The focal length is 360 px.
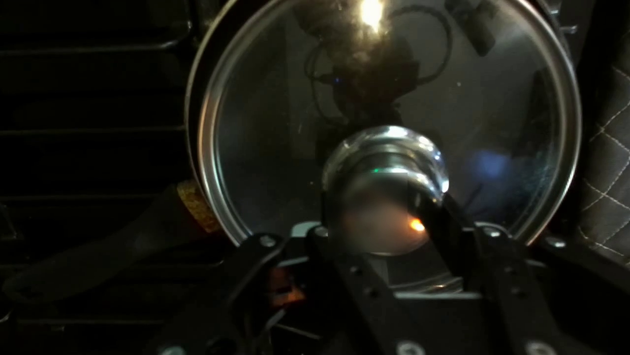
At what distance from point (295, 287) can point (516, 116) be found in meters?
0.140

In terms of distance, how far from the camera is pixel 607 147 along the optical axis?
0.845 ft

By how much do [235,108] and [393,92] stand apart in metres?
0.080

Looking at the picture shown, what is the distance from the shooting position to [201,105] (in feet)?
0.592

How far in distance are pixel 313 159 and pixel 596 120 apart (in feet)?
0.689

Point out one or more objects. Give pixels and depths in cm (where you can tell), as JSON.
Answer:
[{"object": "round glass lid", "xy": [275, 148]}, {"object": "dark pan", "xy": [189, 118]}, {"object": "quilted dark mat", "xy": [610, 158], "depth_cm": 26.0}]

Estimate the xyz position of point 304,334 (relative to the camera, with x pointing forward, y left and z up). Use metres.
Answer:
(0.325, 0.012, -0.140)

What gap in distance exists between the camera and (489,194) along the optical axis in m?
0.199

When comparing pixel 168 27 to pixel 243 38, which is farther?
pixel 168 27

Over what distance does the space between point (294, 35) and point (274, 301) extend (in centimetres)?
11.9

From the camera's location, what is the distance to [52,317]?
33.0 cm

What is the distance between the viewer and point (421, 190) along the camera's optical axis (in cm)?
14.9

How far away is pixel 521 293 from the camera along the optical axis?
8.9 centimetres

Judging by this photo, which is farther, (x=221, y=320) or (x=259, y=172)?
(x=259, y=172)

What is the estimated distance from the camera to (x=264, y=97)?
0.184 meters

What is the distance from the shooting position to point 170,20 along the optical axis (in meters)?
0.232

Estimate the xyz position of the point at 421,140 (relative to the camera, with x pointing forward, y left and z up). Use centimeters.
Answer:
(16.7, -4.8, 1.8)

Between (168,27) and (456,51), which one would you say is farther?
(168,27)
